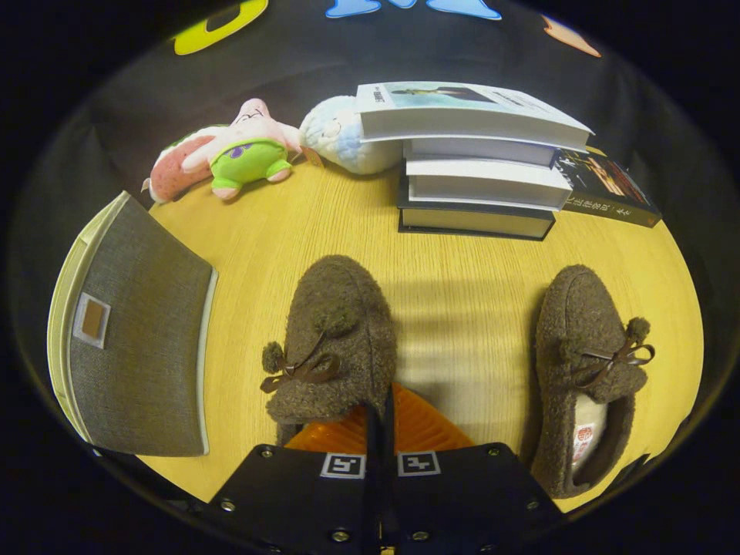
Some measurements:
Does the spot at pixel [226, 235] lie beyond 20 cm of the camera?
yes
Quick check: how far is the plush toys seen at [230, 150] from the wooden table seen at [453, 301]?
39 cm
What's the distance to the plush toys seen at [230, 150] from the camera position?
30 cm
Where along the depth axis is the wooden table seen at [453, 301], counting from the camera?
22 cm
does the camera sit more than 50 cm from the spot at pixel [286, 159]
no
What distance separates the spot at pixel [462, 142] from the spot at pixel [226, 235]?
34 cm
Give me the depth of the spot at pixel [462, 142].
19 cm
